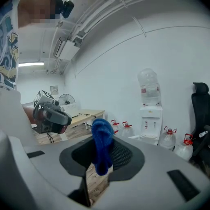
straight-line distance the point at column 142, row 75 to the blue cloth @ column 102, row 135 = 92.9 cm
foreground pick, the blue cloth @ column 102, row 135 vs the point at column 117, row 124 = The blue cloth @ column 102, row 135
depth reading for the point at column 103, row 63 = 135.1 cm
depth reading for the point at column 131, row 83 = 107.2 cm
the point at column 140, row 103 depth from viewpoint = 103.8 cm
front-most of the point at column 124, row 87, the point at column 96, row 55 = The point at column 124, row 87
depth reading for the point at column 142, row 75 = 72.1 cm
